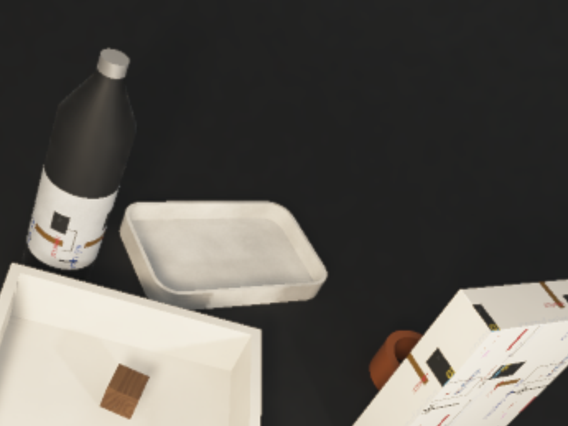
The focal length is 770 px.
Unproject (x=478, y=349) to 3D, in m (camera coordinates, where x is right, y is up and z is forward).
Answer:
(0.192, -0.136, 0.763)

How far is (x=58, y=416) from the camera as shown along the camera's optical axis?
805mm

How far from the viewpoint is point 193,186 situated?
121.5 cm

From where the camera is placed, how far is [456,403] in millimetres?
850

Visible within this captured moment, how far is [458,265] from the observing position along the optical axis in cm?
134.0

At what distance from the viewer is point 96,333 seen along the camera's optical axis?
0.904m

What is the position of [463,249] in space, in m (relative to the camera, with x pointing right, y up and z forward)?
(0.320, -0.066, 1.387)

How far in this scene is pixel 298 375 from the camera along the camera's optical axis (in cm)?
99.5

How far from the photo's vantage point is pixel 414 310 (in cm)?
119.7

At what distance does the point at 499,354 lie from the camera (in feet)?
2.614

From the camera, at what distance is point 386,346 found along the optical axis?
3.386 ft

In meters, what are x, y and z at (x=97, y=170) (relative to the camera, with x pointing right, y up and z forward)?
(-0.202, 0.046, 0.834)
